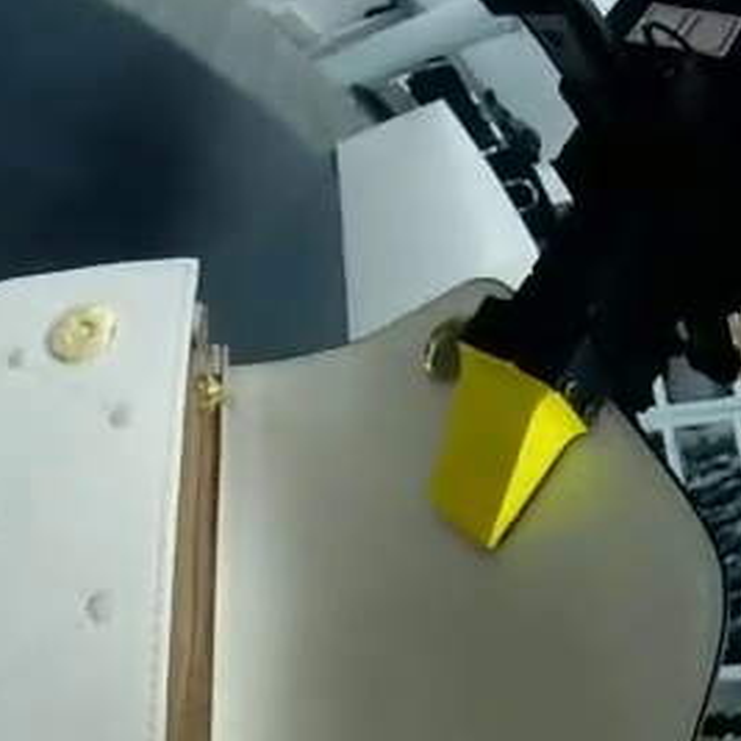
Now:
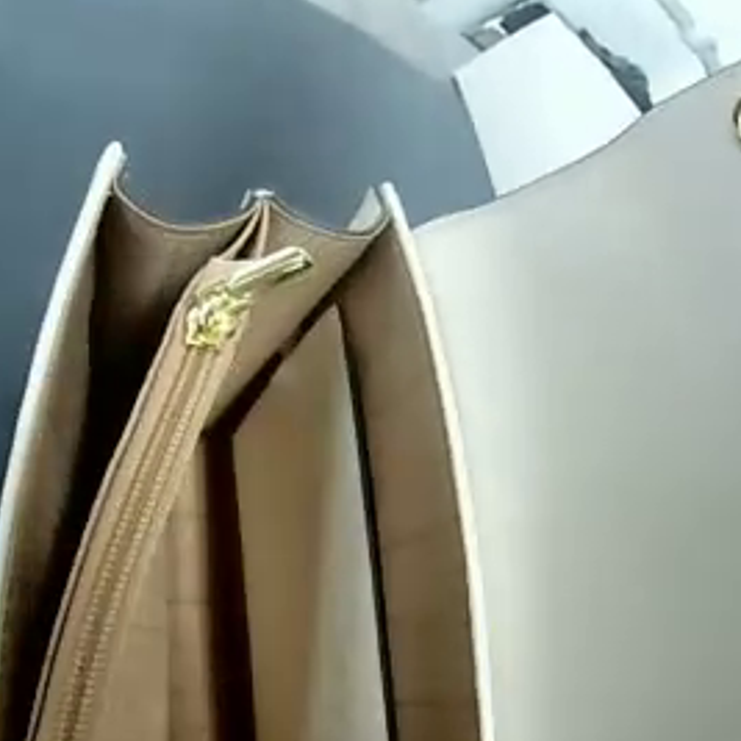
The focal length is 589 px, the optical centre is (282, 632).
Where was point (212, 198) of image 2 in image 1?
hidden
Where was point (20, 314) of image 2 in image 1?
out of view
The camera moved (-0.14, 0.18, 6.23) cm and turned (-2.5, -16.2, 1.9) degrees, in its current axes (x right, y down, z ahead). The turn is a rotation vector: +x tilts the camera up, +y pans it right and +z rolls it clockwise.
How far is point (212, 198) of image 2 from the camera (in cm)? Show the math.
Match in image 1: hidden, so can't triangulate
Depth by eye ≈ 21.3 cm
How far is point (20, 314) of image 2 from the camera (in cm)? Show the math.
Match in image 1: out of view, so can't triangulate
Depth by eye ≈ 16.7 cm
